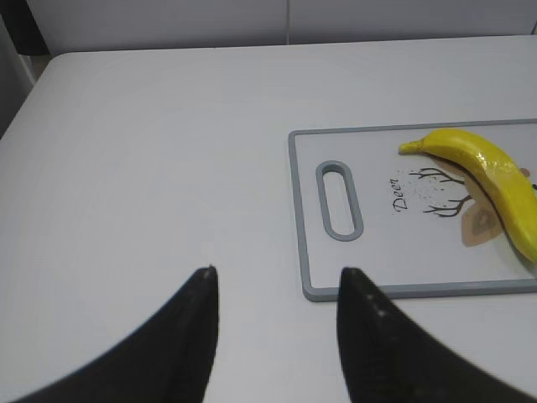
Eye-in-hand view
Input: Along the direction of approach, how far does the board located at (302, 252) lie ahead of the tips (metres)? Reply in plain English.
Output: The board located at (302, 252) is 0.255m ahead.
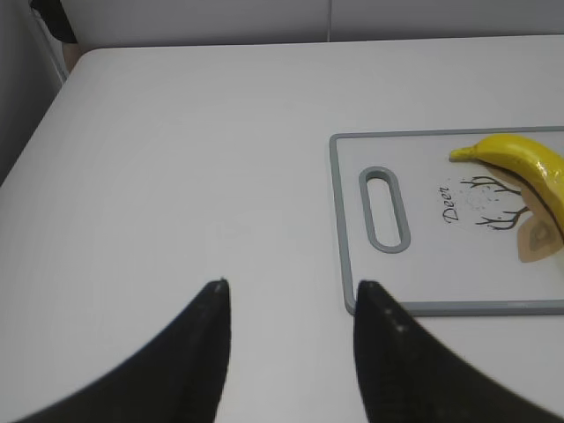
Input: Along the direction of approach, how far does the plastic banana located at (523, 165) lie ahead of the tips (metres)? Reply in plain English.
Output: The plastic banana located at (523, 165) is 0.320m ahead.
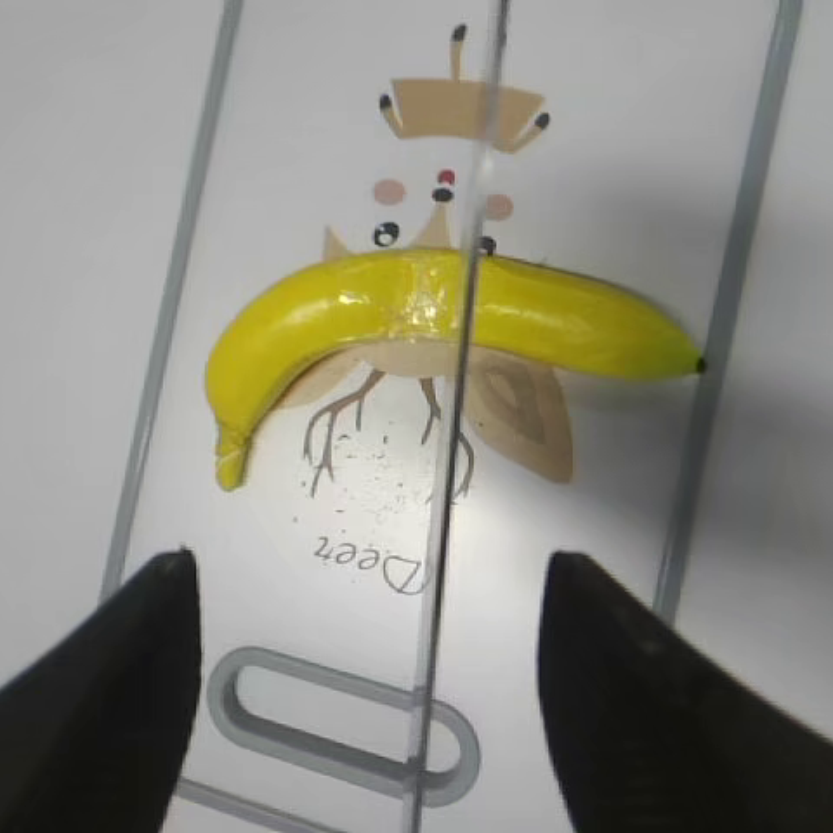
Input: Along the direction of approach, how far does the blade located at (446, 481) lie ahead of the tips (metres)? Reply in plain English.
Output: The blade located at (446, 481) is 0.196m ahead.
